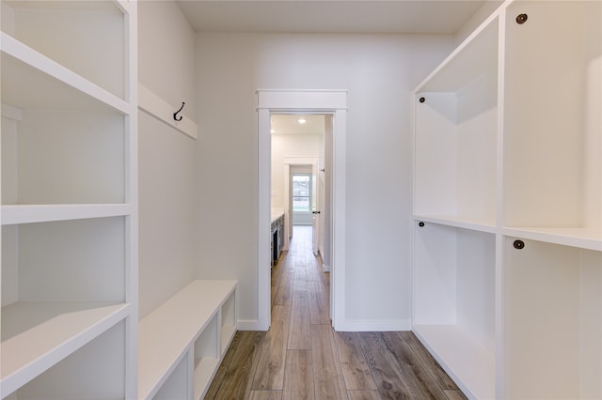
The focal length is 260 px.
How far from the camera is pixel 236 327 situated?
2.18 m

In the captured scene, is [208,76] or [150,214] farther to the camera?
[208,76]

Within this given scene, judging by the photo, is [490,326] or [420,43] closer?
[490,326]

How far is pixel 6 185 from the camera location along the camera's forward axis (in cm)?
80

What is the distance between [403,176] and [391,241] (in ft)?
1.87

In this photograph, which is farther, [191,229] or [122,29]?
[191,229]

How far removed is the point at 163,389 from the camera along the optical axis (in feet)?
4.22

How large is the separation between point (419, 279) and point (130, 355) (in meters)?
2.01

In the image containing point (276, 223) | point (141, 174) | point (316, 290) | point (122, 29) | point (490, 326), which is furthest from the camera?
point (276, 223)

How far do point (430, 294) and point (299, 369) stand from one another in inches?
47.5

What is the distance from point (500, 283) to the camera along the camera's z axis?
1.17 metres

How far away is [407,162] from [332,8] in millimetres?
1315

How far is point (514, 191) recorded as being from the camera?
45.5 inches

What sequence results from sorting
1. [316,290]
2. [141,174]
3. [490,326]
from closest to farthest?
1. [141,174]
2. [490,326]
3. [316,290]

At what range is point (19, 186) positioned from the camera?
2.68 ft

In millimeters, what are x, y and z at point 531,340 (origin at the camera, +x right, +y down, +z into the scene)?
(1011, 616, 1143)

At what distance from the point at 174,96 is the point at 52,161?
3.93 ft

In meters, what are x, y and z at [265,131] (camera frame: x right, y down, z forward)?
(-0.30, -0.57, 2.18)

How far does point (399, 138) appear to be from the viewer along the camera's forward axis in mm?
2217

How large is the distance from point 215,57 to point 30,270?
6.47 feet

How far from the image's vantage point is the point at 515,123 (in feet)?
3.76

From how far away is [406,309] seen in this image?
7.32 ft

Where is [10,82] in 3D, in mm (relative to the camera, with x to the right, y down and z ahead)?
(-727, -296, 653)
